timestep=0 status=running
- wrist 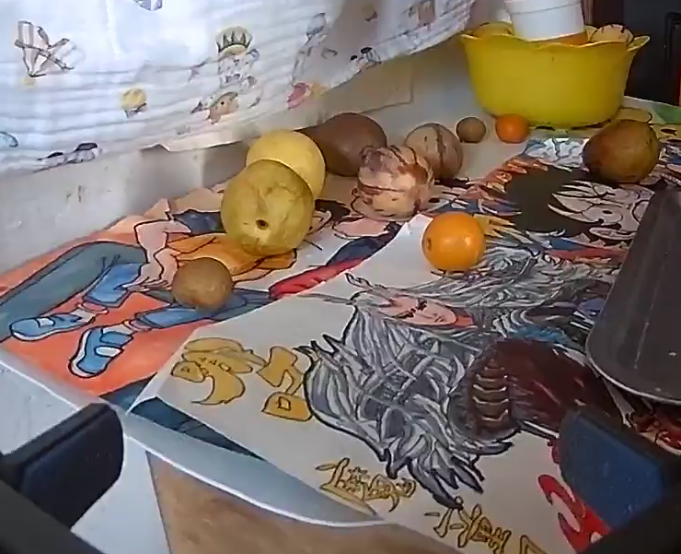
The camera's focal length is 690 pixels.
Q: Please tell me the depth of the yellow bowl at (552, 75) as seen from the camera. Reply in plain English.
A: Approximately 646 mm.
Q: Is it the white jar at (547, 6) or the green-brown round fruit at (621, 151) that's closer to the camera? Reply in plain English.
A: Should be the green-brown round fruit.
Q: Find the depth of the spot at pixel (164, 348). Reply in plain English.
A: 290 mm.
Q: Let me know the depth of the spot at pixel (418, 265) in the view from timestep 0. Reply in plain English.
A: Depth: 387 mm.
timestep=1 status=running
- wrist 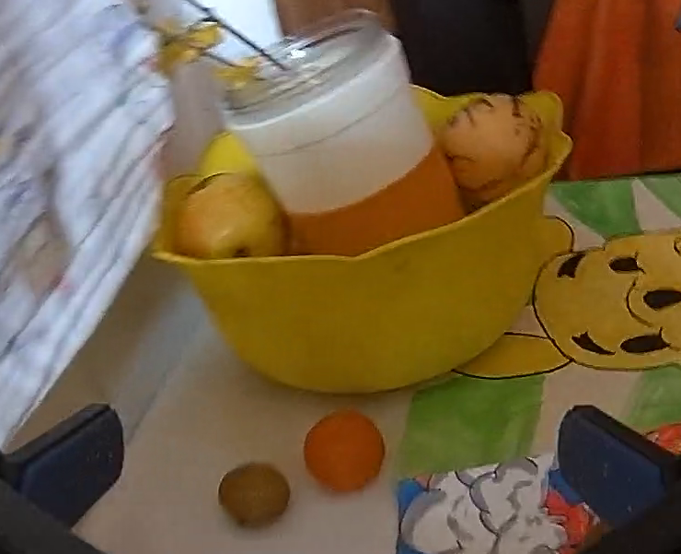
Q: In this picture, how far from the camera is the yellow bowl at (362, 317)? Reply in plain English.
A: I'd say 274 mm.
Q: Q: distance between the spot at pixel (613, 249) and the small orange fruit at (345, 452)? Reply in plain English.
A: About 219 mm.
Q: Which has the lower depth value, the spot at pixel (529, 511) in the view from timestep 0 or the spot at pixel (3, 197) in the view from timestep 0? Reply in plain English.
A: the spot at pixel (529, 511) in the view from timestep 0
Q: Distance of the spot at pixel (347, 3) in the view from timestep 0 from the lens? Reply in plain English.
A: Around 577 mm.
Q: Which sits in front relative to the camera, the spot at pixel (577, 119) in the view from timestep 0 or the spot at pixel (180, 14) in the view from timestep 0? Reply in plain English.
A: The spot at pixel (180, 14) in the view from timestep 0 is closest.
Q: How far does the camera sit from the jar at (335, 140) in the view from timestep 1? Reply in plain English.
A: 277 mm from the camera.
